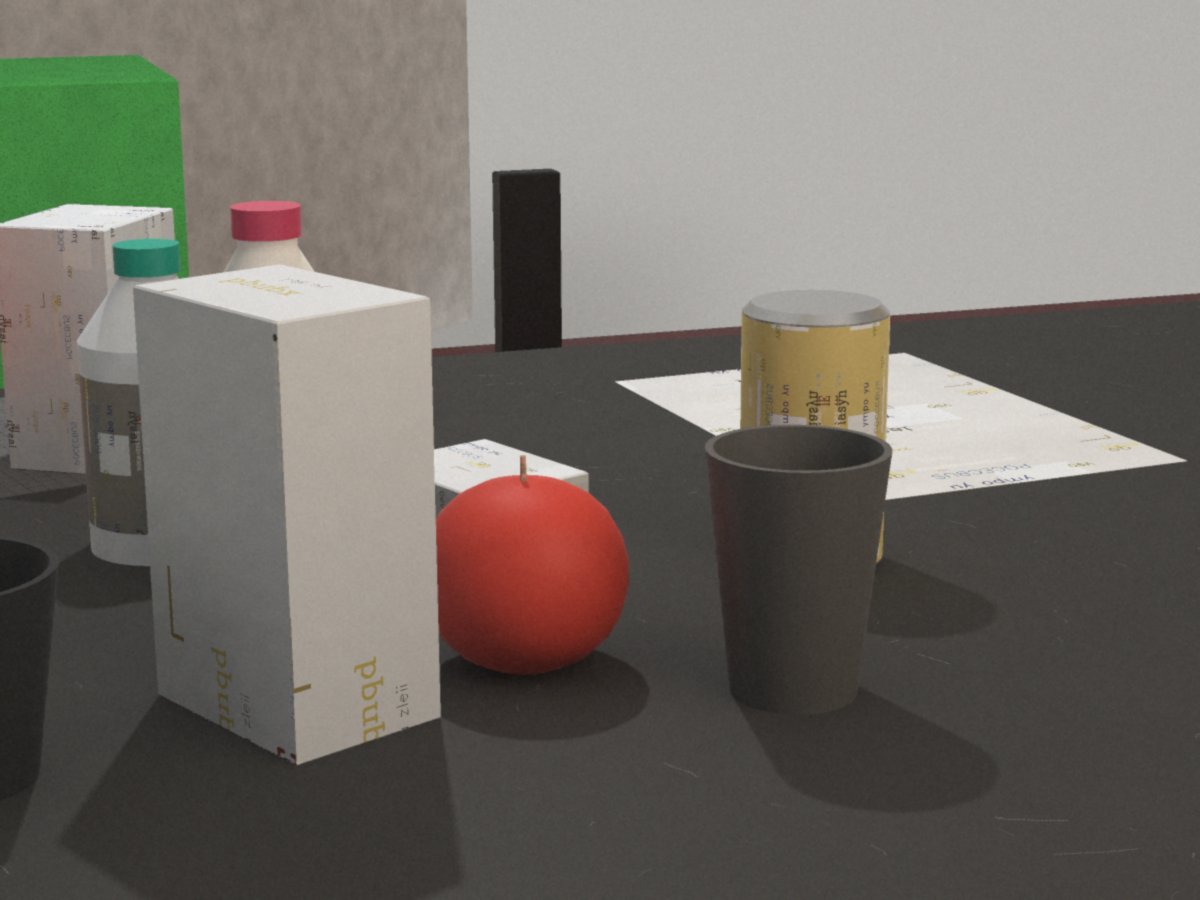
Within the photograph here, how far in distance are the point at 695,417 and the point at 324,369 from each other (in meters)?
0.53

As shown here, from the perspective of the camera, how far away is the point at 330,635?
74.5cm

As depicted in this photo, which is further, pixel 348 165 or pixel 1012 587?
pixel 348 165

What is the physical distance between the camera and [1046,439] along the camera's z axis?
46.51 inches

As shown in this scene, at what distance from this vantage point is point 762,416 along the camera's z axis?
930 mm

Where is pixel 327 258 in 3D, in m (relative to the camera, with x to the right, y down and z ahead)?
(-0.725, -0.509, 5.584)

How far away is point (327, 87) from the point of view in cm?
549.4

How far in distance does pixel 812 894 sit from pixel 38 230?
618 millimetres

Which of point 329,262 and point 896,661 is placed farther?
point 329,262

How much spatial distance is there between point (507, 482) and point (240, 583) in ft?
0.40

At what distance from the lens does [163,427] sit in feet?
2.53

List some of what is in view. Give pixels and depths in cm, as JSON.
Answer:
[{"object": "box", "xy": [291, 505], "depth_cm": 72.3}]

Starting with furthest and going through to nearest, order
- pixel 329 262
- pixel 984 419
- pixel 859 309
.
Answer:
pixel 329 262, pixel 984 419, pixel 859 309

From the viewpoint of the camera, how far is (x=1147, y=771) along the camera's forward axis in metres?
0.74

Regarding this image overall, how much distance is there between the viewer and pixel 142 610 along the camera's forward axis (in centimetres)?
90.8

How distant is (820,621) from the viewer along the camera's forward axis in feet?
2.55

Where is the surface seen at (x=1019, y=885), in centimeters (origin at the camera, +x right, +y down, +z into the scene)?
(13.1, 13.6, 65.5)

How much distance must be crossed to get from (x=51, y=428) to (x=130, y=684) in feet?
1.07
